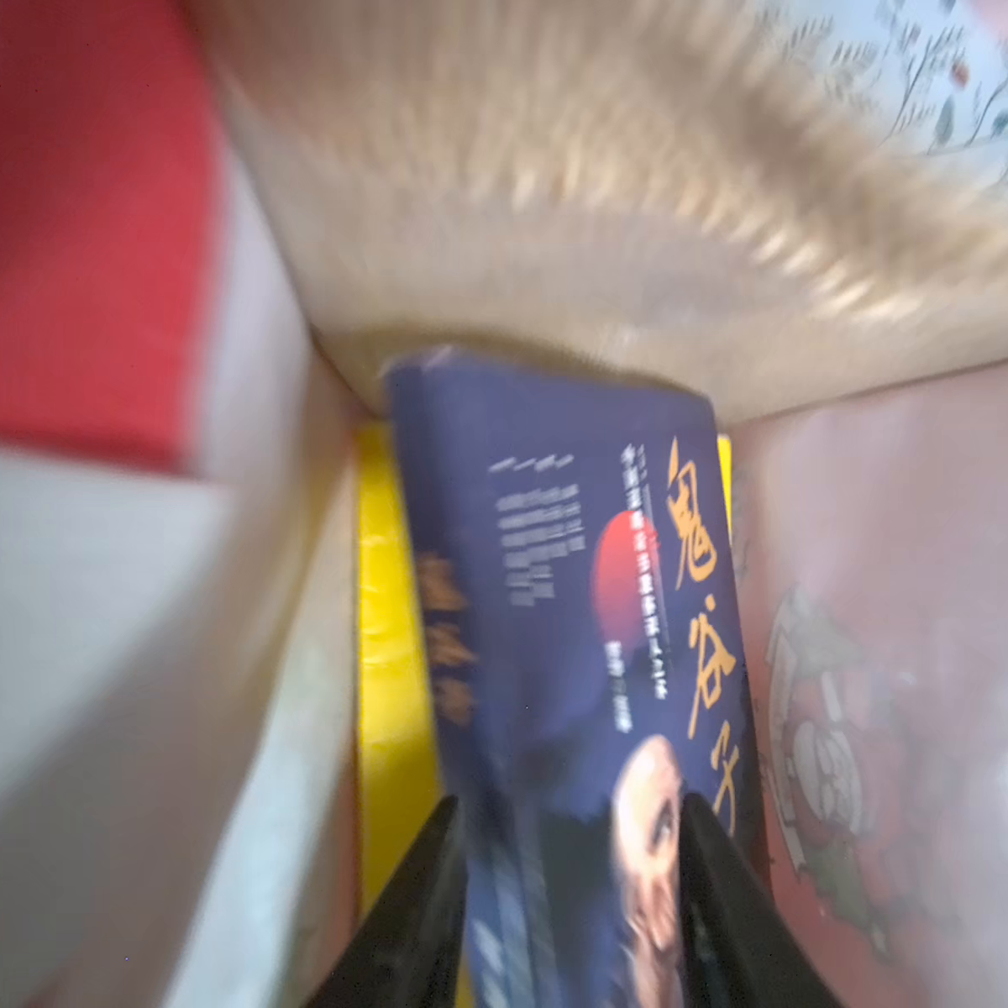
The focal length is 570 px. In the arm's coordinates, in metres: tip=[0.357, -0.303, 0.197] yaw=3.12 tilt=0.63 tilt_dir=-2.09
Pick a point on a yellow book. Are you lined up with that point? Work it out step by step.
Yellow book: pixel (385, 611)
Going straight down, the gripper lands at: (553, 803)
Gap right in the image ~ -0.029 m
Gap up in the image ~ 0.025 m
Image right, in the arm's axes = (cos(yaw), sin(yaw)) = (cos(3.12), sin(3.12)) = (-1.000, 0.022)
Image up, in the arm's axes = (-sin(yaw), cos(yaw)) = (-0.022, -1.000)
Move = gap right * image right + gap up * image up = -0.029 * (-1.000, 0.022) + 0.025 * (-0.022, -1.000) = (0.028, -0.026) m
Goal = tip + move = (0.357, -0.303) + (0.028, -0.026) = (0.385, -0.329) m
Distance to move = sqrt(0.028**2 + (-0.026)**2) = 0.038 m
Lined up (within 0.02 m)? 0.038 >= 0.02, so no
